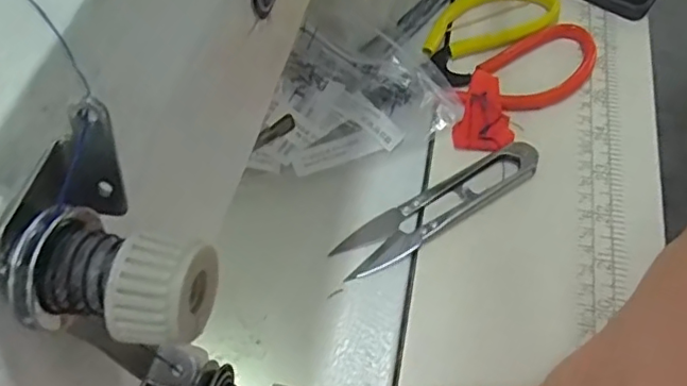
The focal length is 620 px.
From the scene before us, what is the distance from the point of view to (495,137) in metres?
0.332

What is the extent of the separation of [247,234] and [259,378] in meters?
0.069

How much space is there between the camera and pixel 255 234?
0.309 metres

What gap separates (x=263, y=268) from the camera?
0.996 ft

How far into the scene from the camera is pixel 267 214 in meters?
0.314

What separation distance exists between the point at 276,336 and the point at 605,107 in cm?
22.0

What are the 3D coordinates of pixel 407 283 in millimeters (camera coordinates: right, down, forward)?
(31, 44, 302)

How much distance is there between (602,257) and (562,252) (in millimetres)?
19

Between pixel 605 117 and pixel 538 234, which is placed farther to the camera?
pixel 605 117

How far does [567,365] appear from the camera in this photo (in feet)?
0.841

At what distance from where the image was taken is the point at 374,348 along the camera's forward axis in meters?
0.286

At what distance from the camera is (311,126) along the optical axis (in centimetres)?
32.7

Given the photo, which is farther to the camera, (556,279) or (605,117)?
(605,117)

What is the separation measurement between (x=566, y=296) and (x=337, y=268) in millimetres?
111

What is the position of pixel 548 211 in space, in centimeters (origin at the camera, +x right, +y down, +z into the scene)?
(10.6, 0.9, 31.4)

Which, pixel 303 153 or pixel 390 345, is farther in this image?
pixel 303 153

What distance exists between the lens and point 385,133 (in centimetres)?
33.5

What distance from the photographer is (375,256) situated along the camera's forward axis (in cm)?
30.8

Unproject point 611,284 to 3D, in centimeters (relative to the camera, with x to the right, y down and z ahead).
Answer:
(12.9, 4.4, 29.3)

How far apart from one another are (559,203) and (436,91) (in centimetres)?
8.8

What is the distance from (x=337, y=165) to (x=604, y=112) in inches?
6.10
